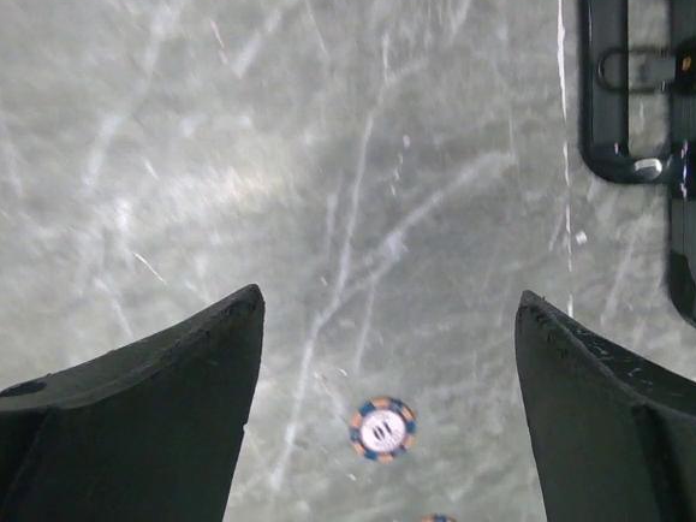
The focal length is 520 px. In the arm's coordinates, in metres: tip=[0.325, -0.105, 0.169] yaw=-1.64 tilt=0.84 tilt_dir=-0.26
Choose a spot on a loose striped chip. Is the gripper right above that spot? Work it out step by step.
Loose striped chip: pixel (384, 428)
Going straight down, the gripper lands at: (344, 247)
Error right in the picture ≈ 0.024 m
Error up in the picture ≈ -0.114 m
Picture right, in the arm's axes = (cos(yaw), sin(yaw)) = (cos(-1.64), sin(-1.64)) = (-0.069, -0.998)
Picture up, in the arm's axes = (-sin(yaw), cos(yaw)) = (0.998, -0.069)
Move = error right × picture right + error up × picture up = 0.024 × (-0.069, -0.998) + (-0.114) × (0.998, -0.069) = (-0.115, -0.016) m
New position = tip + move = (0.325, -0.105) + (-0.115, -0.016) = (0.210, -0.121) m
Length of the move = √((-0.115)² + (-0.016)²) = 0.116 m
Lined up (within 0.02 m)? 0.116 ≥ 0.02, so no
